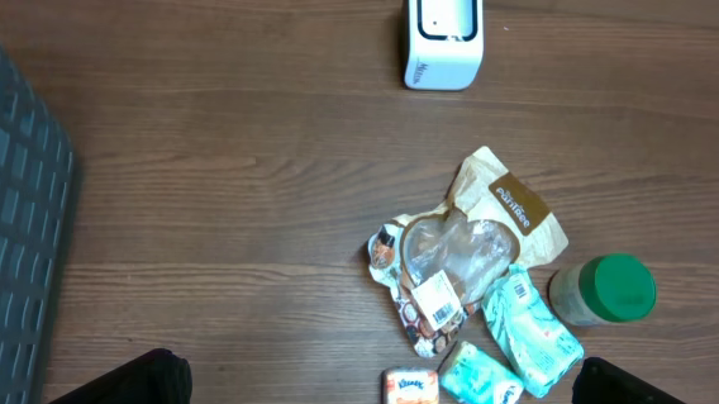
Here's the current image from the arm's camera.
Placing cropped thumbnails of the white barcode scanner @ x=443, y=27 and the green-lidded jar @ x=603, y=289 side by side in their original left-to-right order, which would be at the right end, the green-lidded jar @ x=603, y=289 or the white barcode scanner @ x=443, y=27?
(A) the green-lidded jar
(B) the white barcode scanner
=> A
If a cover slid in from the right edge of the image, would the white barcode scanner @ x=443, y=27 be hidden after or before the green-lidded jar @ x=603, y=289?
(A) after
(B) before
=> A
